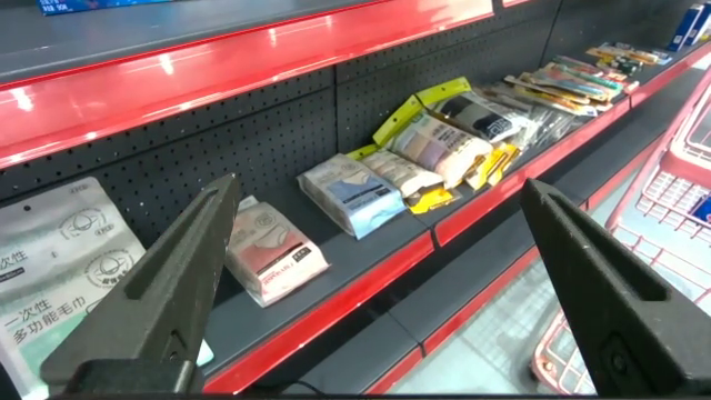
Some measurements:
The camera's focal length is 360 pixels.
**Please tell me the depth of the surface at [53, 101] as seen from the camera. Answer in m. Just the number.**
0.219

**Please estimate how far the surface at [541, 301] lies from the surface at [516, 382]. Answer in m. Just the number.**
0.301

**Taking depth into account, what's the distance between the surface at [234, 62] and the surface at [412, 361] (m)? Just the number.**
0.884

